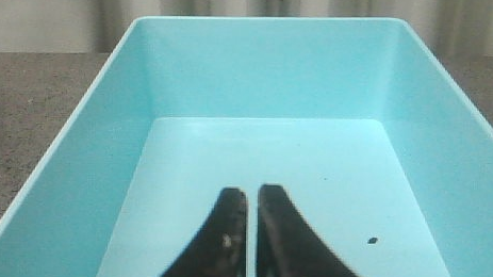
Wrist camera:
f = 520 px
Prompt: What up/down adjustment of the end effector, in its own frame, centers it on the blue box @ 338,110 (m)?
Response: 0.110 metres down

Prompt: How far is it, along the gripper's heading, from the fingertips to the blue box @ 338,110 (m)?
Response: 0.360 metres

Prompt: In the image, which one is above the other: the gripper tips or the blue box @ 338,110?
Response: the blue box @ 338,110

